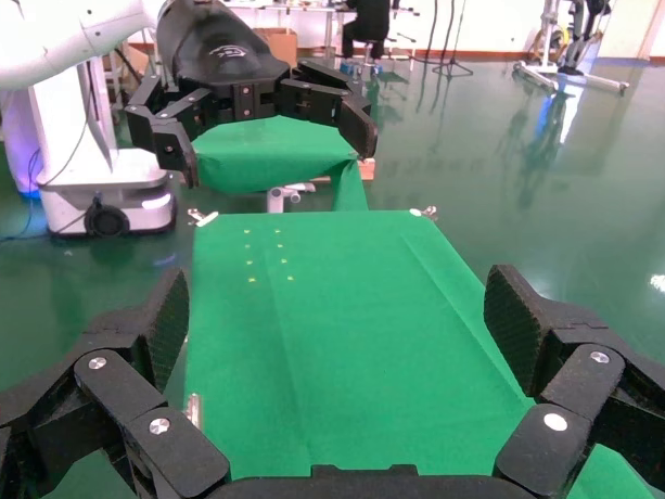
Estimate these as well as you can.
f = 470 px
Q: Please report the distance between the lens and the spot at pixel column 339, row 154. In cm, please. No need to be exact.
A: around 148cm
Q: When you look at this picture and think about how far things are from the camera, which would you say is nearer, the spot at pixel column 654, row 331 or the green cloth seen at column 333, row 314?
A: the green cloth seen at column 333, row 314
Q: The spot at pixel column 250, row 250 nearer to the lens than the spot at pixel column 499, row 35? Write 1 for yes and 0 for no.
A: 1
Q: Report the depth value at the spot at pixel column 576, row 144. In cm, please. No need to be exact.
A: around 321cm
Q: Which is closer: the spot at pixel column 483, row 225, the spot at pixel column 648, row 37?
A: the spot at pixel column 483, row 225
Q: Now find how far the green cloth seen at column 333, row 314 is from the spot at pixel column 576, row 144. In cm, please. No need to be exact.
A: around 297cm
